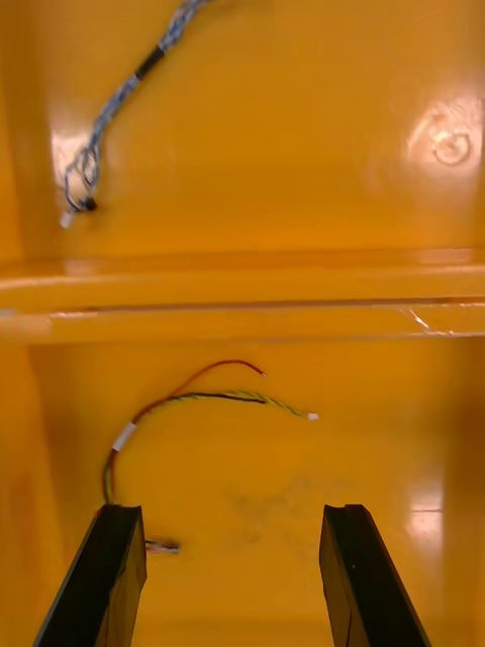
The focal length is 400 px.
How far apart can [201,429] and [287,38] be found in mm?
235

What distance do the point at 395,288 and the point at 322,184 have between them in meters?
0.086

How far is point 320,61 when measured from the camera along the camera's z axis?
216mm

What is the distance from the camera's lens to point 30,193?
236 mm

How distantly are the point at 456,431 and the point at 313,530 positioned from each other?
11.8cm

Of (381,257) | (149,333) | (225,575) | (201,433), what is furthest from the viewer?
(225,575)

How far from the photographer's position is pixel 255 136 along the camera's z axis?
225mm

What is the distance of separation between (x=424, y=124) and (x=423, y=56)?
3.5 centimetres

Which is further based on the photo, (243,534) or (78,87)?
(243,534)

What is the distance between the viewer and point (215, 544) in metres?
0.281

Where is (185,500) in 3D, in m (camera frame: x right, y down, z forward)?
(-0.033, 0.123, 0.275)

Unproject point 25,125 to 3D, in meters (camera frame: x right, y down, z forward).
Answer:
(-0.120, -0.114, 0.228)

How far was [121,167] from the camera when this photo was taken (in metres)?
0.231

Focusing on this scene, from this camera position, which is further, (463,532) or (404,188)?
(463,532)

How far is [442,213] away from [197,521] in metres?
0.255

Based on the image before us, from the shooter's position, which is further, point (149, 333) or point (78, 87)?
point (78, 87)

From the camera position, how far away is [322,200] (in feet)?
0.760

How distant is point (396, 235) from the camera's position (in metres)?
0.235

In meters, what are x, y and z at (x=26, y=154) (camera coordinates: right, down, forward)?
(-0.121, -0.099, 0.231)

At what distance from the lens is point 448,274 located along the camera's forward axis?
176 millimetres

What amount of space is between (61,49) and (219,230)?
13.2 centimetres

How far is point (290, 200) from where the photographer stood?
0.762 ft

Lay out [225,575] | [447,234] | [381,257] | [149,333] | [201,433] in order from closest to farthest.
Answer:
[149,333] → [381,257] → [447,234] → [201,433] → [225,575]
